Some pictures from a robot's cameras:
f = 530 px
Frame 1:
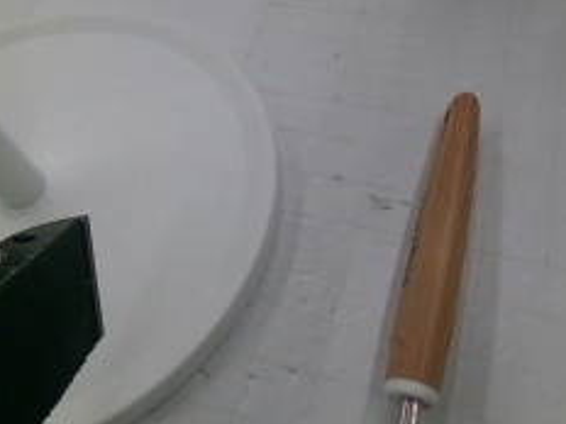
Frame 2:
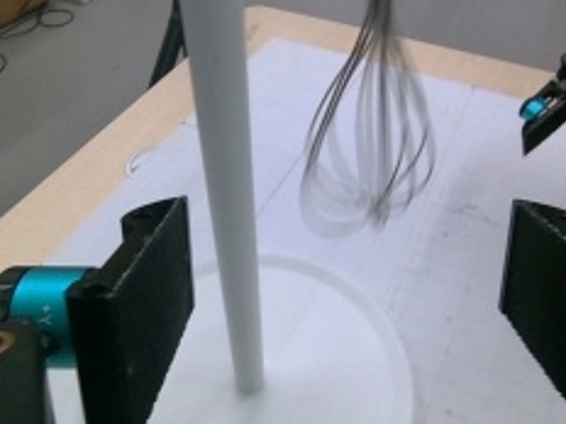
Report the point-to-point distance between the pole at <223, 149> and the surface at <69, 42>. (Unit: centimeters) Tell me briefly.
That's roughly 186.5 cm.
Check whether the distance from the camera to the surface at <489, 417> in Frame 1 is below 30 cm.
yes
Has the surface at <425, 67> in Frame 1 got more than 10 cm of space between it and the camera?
yes
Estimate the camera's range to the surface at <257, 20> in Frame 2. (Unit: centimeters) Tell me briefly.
It's about 71.8 cm away.
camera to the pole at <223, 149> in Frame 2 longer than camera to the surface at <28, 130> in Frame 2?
no
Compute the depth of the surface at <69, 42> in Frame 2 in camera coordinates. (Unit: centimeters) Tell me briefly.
182.2 cm, roughly.
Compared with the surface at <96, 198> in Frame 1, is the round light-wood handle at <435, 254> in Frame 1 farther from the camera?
no
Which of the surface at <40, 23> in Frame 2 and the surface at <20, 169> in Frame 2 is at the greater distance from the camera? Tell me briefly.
It's the surface at <40, 23> in Frame 2.
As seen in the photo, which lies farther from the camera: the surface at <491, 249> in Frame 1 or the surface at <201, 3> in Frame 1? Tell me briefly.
Looks like the surface at <201, 3> in Frame 1.
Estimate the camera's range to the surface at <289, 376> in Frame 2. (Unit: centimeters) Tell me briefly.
Maybe 34.3 cm.
